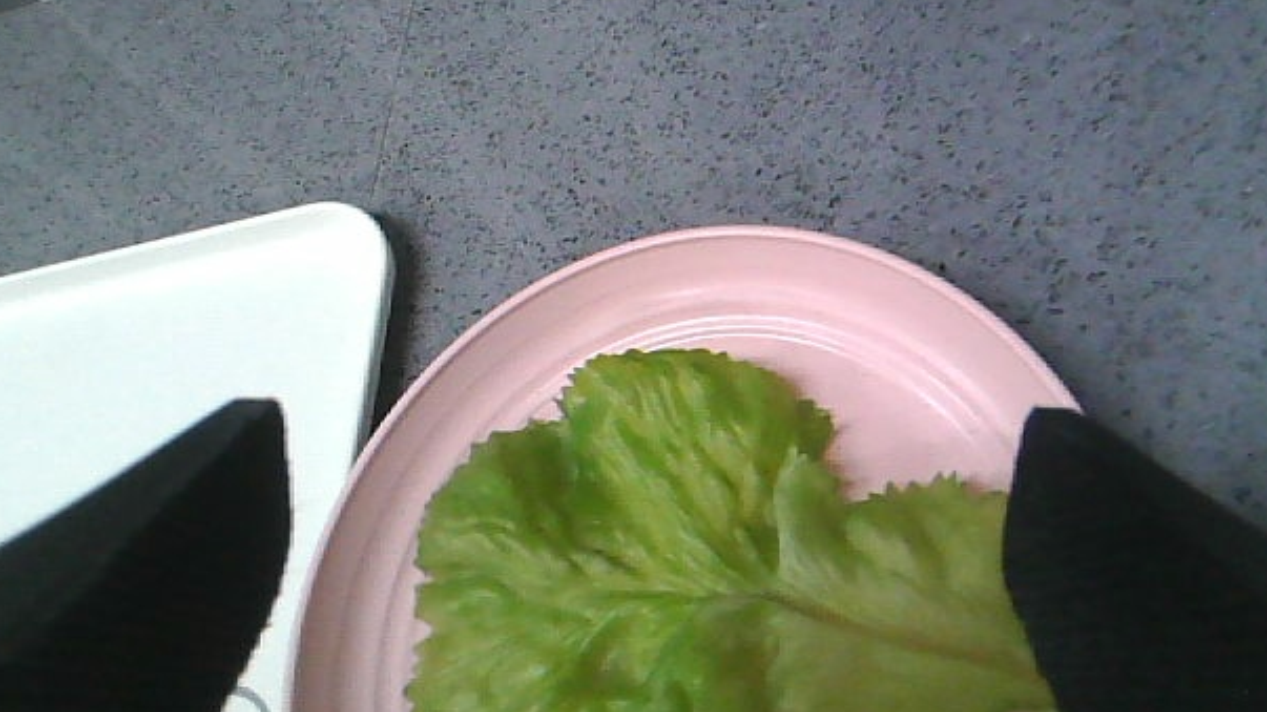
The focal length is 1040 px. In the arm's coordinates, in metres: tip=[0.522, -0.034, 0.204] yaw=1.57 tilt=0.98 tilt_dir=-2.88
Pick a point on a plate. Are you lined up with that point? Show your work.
Plate: pixel (927, 383)
Spot straight below the gripper: (856, 666)
Error right in the picture ≈ 0.022 m
Error up in the picture ≈ 0.067 m
Picture right, in the arm's axes = (cos(yaw), sin(yaw)) = (cos(1.57), sin(1.57)) = (0.001, 1.000)
Picture up, in the arm's axes = (-sin(yaw), cos(yaw)) = (-1.000, 0.001)
Move = error right · picture right + error up · picture up = 0.022 · (0.001, 1.000) + 0.067 · (-1.000, 0.001) = (-0.067, 0.022) m
New position = tip + move = (0.522, -0.034) + (-0.067, 0.022) = (0.455, -0.012) m
Length of the move = √((-0.067)² + 0.022²) = 0.071 m
Lined up (within 0.02 m)? 0.071 ≥ 0.02, so no
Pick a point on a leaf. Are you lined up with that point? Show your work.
Leaf: pixel (656, 572)
Spot straight below the gripper: (856, 666)
Error right in the picture ≈ -0.046 m
Error up in the picture ≈ 0.023 m
Picture right, in the arm's axes = (cos(yaw), sin(yaw)) = (cos(1.57), sin(1.57)) = (0.001, 1.000)
Picture up, in the arm's axes = (-sin(yaw), cos(yaw)) = (-1.000, 0.001)
Move = error right · picture right + error up · picture up = -0.046 · (0.001, 1.000) + 0.023 · (-1.000, 0.001) = (-0.023, -0.046) m
New position = tip + move = (0.522, -0.034) + (-0.023, -0.046) = (0.499, -0.080) m
Length of the move = √((-0.023)² + (-0.046)²) = 0.051 m
Lined up (within 0.02 m)? 0.051 ≥ 0.02, so no
